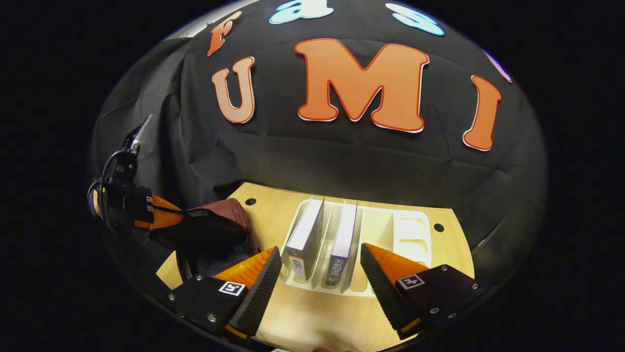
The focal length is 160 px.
Prompt: Which one's nearer, the point at x=239, y=158 or the white bookshelf near x=414, y=230?
Response: the white bookshelf near x=414, y=230

Prompt: Which one's nearer, the point at x=354, y=287 or the point at x=294, y=90?
Response: the point at x=354, y=287

Prompt: Which one's nearer, the point at x=334, y=109 or the point at x=261, y=264?
Response: the point at x=261, y=264

Prompt: Which one's nearer, the point at x=210, y=190 or the point at x=396, y=284?
Response: the point at x=396, y=284

Prompt: Find the real distance, not the image one, between the white bookshelf near x=414, y=230 and the point at x=334, y=109.
Response: 40.0 cm

